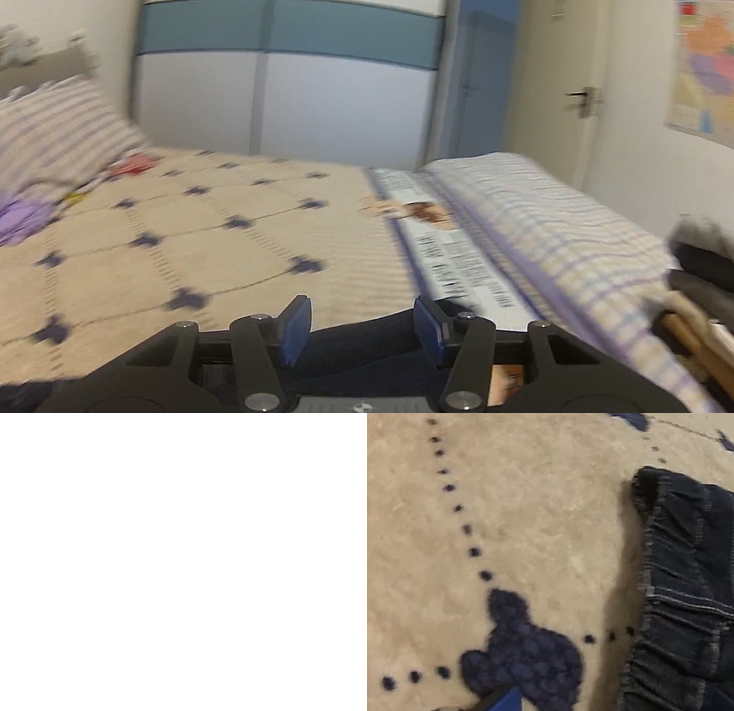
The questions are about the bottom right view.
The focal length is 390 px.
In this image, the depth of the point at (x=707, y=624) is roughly 19cm.
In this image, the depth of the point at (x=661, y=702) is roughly 16cm.
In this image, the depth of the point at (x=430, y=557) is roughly 17cm.
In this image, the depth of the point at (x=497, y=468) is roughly 23cm.
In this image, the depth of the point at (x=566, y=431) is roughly 29cm.
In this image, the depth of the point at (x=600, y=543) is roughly 23cm.
